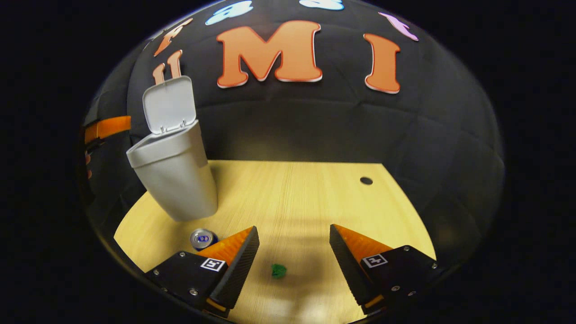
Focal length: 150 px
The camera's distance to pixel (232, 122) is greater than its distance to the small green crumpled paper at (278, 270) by 27 centimetres.
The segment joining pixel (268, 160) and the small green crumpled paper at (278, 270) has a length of 49 centimetres.
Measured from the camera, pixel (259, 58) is 37 centimetres away.
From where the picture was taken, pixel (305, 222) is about 35 centimetres away.
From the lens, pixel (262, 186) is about 48 centimetres away.
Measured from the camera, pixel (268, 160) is 62 centimetres away.
